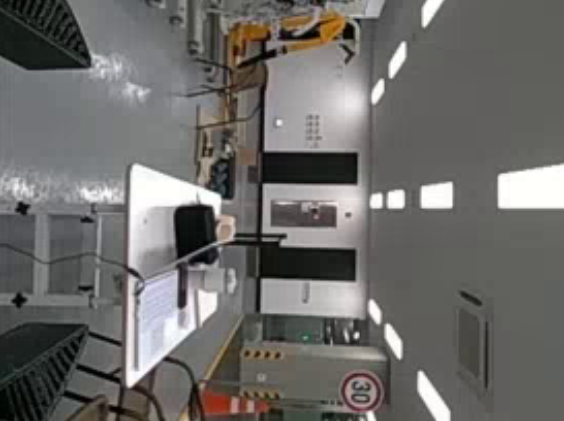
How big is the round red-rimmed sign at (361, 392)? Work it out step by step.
True size ≈ 43.3 cm
Endpoints: (341, 392), (383, 392)
Apparent size = 383 − 341 = 42 px
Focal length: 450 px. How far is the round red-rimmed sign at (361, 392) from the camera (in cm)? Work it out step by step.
Depth = focal length × true size / apparent size = 450 × 43.3 / 42 = 463.9 cm
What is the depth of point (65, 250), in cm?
217.7
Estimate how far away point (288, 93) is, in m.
9.924
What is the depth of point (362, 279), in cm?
963.1
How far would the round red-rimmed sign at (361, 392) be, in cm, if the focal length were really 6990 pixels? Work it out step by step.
Depth = focal length × true size / apparent size = 6990 × 43.3 / 42 = 7206.4 cm
